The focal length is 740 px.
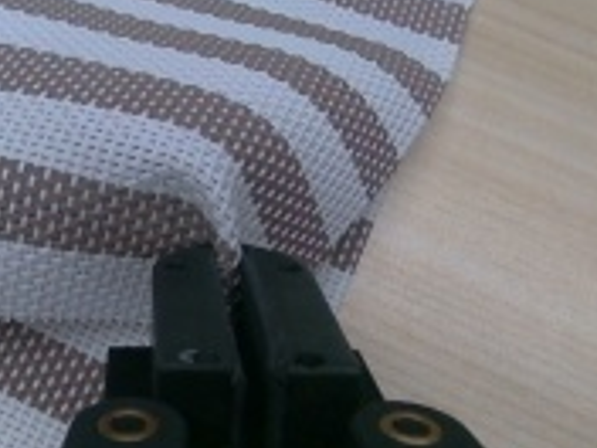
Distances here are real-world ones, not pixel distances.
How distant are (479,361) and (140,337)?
2.42 inches

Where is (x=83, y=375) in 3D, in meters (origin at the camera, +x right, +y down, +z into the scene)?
(-0.031, 0.022, 0.102)

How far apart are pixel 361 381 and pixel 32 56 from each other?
77 millimetres

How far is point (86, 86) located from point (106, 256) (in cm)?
2.9

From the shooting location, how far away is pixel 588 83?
0.551ft

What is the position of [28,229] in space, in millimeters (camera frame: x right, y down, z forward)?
(-37, 1, 98)

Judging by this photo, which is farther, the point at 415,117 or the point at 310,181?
the point at 415,117

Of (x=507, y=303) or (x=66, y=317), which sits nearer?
(x=66, y=317)

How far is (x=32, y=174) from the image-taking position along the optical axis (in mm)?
106

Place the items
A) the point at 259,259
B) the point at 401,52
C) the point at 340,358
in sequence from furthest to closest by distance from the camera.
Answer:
the point at 401,52 → the point at 259,259 → the point at 340,358

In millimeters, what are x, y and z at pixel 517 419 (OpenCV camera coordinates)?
(36, 33, 134)

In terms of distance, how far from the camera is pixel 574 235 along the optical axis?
0.15m

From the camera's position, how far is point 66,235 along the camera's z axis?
3.92 inches

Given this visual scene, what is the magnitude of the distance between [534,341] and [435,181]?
3.4 centimetres

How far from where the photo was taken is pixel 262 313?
0.08m

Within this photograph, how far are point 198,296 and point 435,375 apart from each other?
0.06m

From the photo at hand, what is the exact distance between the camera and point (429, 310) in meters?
0.14

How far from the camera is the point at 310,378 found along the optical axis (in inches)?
2.81

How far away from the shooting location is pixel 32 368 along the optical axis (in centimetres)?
10.1

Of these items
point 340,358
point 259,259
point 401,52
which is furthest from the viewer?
point 401,52

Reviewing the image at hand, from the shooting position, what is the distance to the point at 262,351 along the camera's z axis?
79mm

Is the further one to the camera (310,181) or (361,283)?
(361,283)

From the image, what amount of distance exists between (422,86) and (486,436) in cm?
6.8
